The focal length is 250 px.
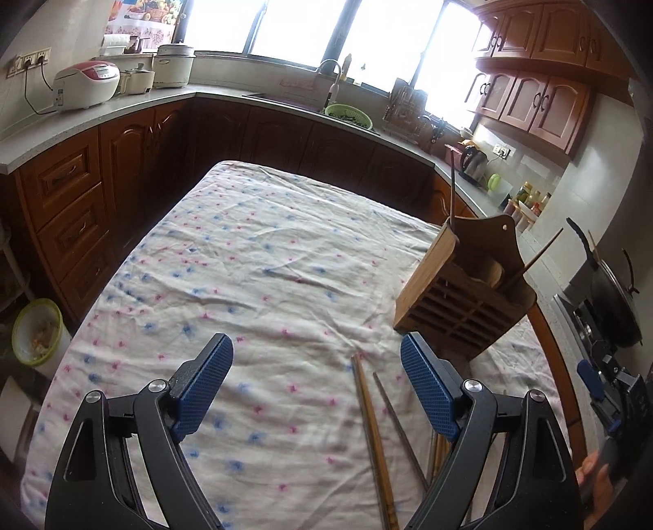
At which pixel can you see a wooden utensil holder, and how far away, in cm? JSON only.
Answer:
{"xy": [465, 294], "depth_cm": 24.4}

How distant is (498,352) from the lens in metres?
0.326

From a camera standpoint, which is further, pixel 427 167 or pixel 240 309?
pixel 427 167

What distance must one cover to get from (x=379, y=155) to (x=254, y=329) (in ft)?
4.180

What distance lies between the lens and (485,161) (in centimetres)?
119.9

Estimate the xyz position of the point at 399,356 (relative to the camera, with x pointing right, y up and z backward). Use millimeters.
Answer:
(99, -103, -268)

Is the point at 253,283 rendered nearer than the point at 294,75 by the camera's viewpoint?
Yes

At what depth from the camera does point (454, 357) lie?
0.294m

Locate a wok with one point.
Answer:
(612, 294)

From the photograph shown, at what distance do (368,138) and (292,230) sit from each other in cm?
107.0

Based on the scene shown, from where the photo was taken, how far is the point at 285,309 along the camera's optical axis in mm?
274

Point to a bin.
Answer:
(36, 338)

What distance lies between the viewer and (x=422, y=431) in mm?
204

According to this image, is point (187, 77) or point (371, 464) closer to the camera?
point (371, 464)

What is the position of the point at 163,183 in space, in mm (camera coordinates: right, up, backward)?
(-832, 468, -1161)

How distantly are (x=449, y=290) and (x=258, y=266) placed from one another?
8.95 inches

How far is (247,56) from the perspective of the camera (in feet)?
4.609

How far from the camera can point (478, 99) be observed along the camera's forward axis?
118.9 centimetres

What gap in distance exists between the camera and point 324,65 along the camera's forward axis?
135.5 centimetres

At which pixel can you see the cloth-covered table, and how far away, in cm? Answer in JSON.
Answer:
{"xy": [265, 253], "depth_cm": 33.1}

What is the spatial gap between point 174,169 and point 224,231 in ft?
4.044
